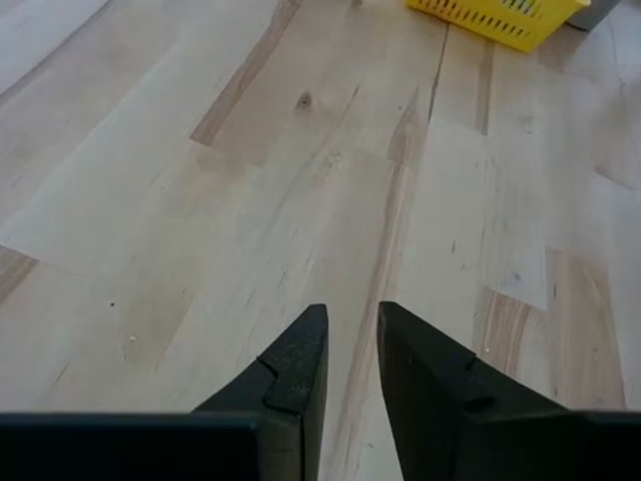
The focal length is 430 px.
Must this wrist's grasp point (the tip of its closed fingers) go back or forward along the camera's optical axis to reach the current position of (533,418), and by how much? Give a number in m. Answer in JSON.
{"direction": "back", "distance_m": 0.066}

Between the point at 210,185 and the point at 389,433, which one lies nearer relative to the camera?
the point at 389,433

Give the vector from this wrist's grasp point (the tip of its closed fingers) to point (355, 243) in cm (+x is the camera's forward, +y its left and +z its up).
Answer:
(11.8, -1.0, 1.8)

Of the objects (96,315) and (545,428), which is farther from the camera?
(96,315)

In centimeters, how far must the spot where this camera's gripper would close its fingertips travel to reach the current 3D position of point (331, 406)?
8.5

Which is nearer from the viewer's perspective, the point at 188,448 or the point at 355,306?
the point at 188,448

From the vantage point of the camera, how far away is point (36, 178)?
7.77 inches

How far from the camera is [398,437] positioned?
0.09 metres

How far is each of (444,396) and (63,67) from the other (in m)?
0.27

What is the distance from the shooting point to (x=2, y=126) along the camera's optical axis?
0.679ft

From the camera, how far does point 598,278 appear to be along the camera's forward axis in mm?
264

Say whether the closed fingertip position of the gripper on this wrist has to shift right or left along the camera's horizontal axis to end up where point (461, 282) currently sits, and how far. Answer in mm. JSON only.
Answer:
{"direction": "right", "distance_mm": 67}

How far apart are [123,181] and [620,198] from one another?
331mm

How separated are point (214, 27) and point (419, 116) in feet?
0.50

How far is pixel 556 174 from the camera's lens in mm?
309

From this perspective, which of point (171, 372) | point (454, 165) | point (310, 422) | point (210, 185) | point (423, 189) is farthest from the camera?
point (454, 165)

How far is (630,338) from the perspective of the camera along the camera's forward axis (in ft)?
0.80

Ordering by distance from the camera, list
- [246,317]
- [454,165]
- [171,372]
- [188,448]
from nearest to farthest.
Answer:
[188,448], [171,372], [246,317], [454,165]

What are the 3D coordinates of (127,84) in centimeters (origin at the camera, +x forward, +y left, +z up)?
(24.3, 11.0, 8.8)

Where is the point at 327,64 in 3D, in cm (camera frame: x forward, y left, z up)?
(30.5, -0.5, 12.3)

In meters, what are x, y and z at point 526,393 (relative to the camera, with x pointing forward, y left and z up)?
(0.063, -0.030, -0.022)

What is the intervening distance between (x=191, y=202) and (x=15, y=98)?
0.11m

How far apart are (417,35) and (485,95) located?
78mm

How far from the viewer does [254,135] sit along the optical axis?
249 mm

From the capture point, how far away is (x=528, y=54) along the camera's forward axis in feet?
1.30

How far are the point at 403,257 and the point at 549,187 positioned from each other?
0.456ft

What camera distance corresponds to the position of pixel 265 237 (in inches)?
8.42
